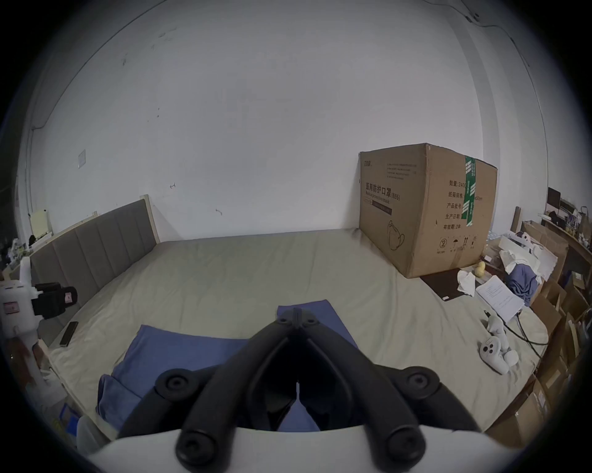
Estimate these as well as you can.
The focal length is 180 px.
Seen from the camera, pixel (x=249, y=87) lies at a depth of 78 cm.
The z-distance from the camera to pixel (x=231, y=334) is 40 cm.
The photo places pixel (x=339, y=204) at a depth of 110 cm.
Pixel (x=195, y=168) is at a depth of 96 cm.
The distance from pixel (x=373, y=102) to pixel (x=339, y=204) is 73 cm.
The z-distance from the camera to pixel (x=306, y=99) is 83 cm.
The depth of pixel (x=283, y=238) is 101 cm.
